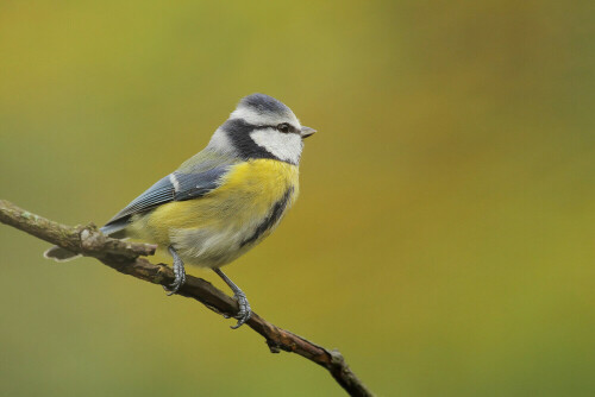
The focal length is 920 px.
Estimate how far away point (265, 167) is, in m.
0.337
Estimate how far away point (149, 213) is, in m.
0.330
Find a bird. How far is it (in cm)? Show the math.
Position in the image: (220, 194)
Endpoints: (58, 260), (301, 125)
Size in pixels = sqrt((301 - 58)^2 + (260 - 125)^2) = 278 px
True size ≈ 10.0 cm
Depth = focal length * true size / size in pixels = 920 * 10.0 / 278 = 33.1 cm
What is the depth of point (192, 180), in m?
0.338
